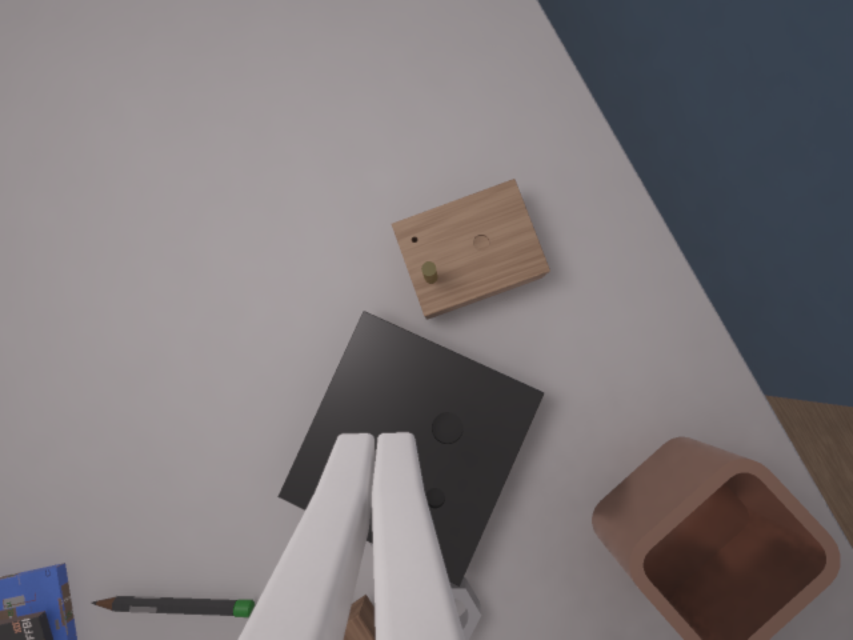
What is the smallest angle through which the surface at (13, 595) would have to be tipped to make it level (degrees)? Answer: 0 deg
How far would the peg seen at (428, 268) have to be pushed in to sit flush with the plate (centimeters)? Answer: 3.1 cm
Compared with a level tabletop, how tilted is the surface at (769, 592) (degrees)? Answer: 90 deg
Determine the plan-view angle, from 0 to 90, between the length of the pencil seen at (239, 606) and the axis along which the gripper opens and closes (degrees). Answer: 1 deg
